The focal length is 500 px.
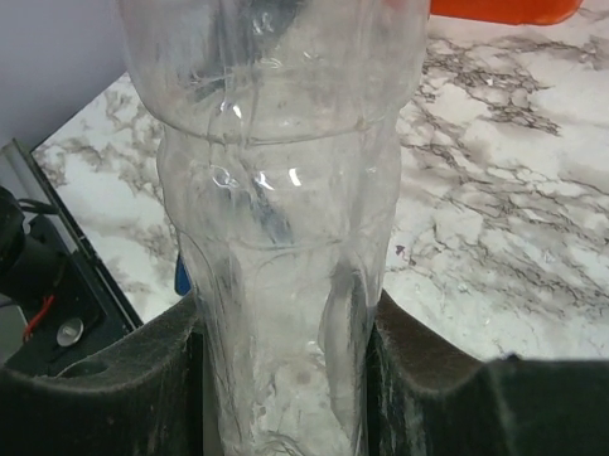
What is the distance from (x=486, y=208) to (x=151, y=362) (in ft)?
1.216

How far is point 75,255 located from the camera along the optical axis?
1.815 feet

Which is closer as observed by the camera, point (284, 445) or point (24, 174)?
point (284, 445)

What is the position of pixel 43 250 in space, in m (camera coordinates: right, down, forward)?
(-0.269, 0.023, 0.516)

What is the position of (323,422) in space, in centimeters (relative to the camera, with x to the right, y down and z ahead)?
(0.4, 4.1, 10.6)

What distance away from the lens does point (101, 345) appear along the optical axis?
476 mm

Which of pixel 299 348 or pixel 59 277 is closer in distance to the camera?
pixel 299 348

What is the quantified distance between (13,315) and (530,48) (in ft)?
1.993

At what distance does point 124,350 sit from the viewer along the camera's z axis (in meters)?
0.088

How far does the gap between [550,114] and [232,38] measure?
1.386 feet

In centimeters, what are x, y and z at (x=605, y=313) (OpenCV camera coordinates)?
(20.9, 5.9, 33.5)

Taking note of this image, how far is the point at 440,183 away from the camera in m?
0.434

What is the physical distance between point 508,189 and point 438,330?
0.135 m

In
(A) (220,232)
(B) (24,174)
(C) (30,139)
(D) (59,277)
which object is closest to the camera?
(A) (220,232)

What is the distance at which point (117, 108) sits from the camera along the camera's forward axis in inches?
26.48

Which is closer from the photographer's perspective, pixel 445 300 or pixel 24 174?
pixel 445 300

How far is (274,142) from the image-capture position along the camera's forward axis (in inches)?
3.43

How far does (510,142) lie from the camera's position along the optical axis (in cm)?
42.9

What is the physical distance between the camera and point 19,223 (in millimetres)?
477

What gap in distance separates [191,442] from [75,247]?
20.88 inches

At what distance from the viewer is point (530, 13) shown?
0.476 metres

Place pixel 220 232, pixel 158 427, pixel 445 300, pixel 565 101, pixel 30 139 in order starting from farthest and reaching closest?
pixel 30 139 > pixel 565 101 > pixel 445 300 > pixel 220 232 > pixel 158 427
